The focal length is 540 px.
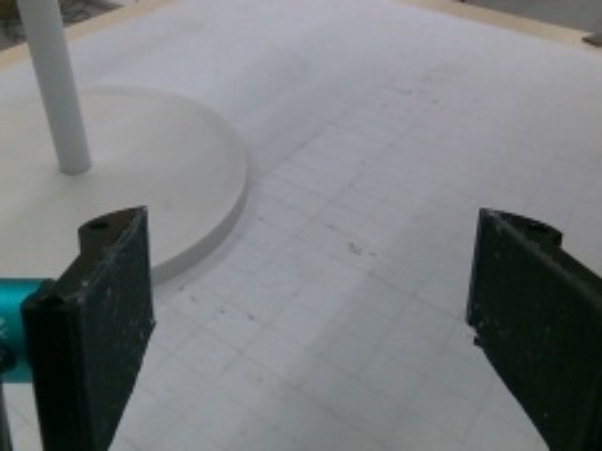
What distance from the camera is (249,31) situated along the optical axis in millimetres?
520

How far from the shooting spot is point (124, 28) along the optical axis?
0.508 m

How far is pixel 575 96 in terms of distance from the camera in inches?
18.02

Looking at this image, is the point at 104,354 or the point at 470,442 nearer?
the point at 104,354

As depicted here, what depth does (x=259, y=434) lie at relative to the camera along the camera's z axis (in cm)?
21.2

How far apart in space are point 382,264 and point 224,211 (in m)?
0.089

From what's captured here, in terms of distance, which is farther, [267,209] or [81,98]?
[81,98]

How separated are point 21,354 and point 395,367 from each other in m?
0.192

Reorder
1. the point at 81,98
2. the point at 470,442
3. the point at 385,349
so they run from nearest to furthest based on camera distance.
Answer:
the point at 470,442 < the point at 385,349 < the point at 81,98

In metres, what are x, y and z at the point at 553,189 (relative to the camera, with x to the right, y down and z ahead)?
(0.158, -0.023, 0.354)

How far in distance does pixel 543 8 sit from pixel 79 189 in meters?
2.641

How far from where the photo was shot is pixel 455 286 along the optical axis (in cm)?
28.2

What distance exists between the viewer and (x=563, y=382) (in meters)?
0.079

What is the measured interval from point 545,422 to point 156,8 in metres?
0.578

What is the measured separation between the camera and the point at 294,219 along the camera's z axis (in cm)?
31.3

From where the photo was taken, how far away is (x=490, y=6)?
2.475 m

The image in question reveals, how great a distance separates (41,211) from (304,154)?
169 mm

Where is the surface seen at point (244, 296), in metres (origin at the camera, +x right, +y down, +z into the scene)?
(-0.028, 0.035, 0.265)

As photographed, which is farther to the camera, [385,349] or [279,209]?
[279,209]

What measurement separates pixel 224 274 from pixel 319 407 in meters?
0.085

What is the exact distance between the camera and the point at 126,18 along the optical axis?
1.759ft

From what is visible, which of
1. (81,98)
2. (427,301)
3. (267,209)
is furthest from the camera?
(81,98)

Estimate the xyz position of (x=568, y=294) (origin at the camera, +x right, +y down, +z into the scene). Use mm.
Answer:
(37, 10, 79)
